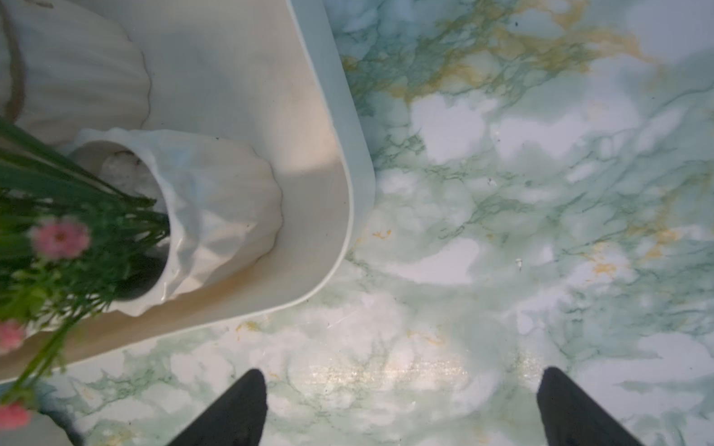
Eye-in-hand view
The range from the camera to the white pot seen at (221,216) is 17 centimetres.
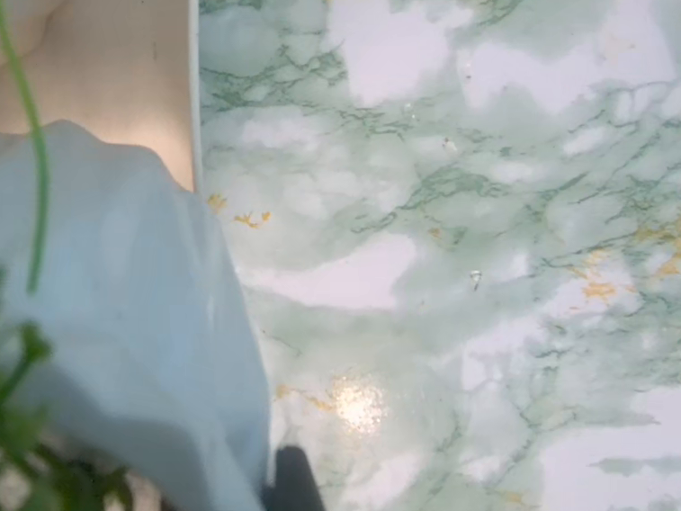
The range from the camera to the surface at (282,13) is 21 centimetres.
